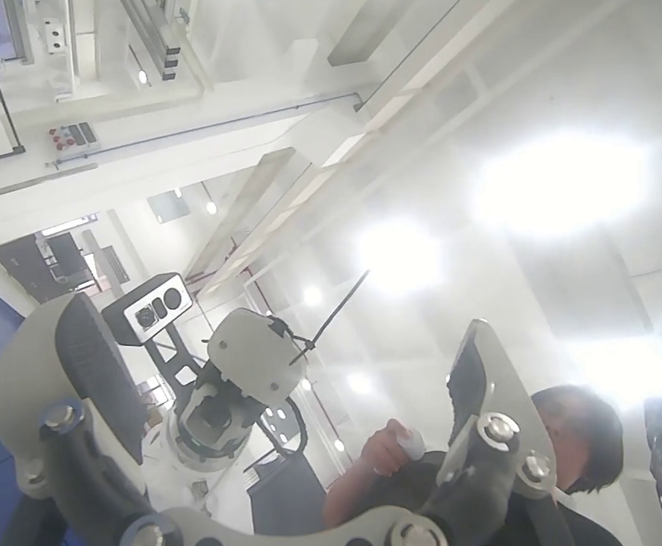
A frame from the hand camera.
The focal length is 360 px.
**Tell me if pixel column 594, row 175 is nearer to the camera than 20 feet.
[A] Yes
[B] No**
[A]

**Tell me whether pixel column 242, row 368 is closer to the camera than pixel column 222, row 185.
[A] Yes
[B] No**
[A]

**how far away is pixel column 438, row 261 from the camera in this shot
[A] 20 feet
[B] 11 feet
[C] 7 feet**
[A]

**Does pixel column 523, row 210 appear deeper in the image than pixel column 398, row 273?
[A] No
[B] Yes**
[A]

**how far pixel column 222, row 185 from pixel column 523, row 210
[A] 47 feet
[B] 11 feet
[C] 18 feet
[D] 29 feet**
[C]

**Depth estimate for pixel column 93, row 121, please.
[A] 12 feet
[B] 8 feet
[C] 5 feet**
[A]

